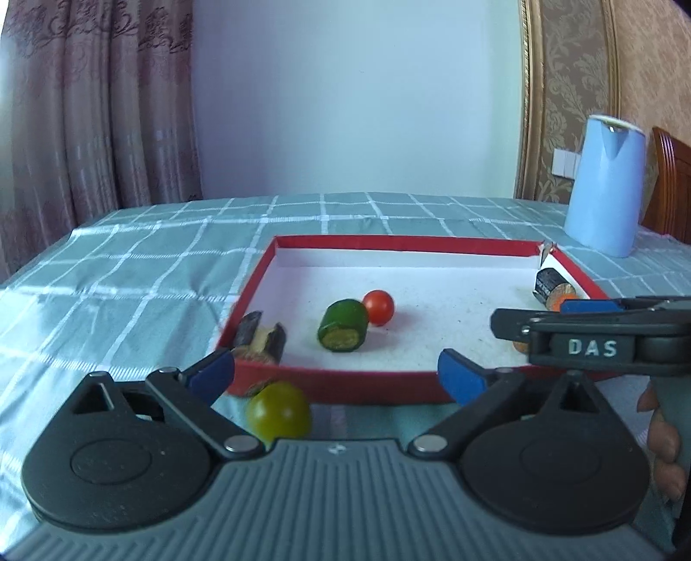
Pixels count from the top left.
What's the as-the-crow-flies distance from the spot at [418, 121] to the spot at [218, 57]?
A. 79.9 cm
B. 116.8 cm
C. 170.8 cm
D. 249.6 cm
A. 79.9 cm
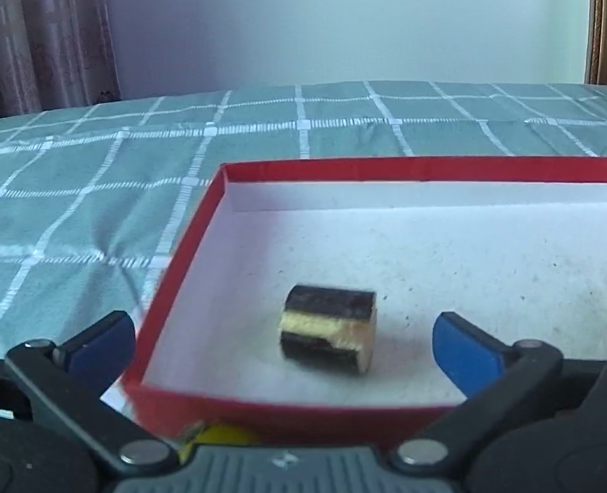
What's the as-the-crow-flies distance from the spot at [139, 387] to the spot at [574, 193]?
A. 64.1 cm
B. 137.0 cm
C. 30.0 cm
C. 30.0 cm
